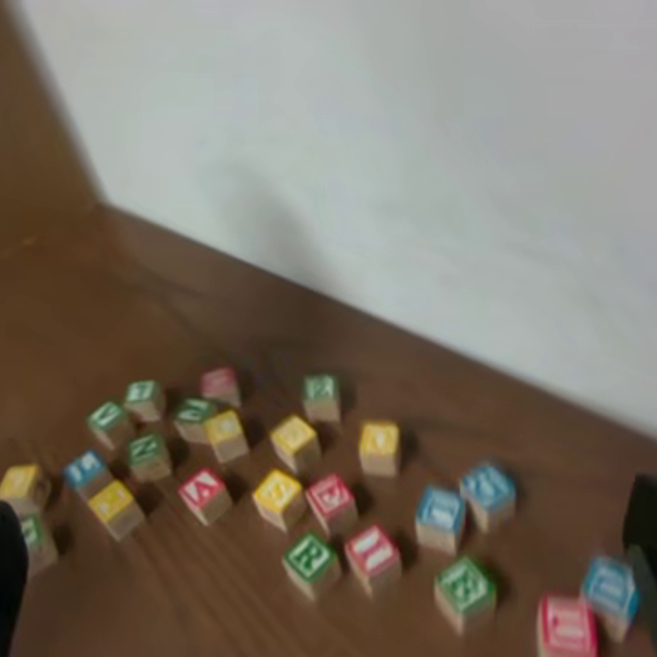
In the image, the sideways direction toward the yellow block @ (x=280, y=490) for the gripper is left.
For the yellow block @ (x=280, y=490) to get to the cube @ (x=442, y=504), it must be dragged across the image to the right.
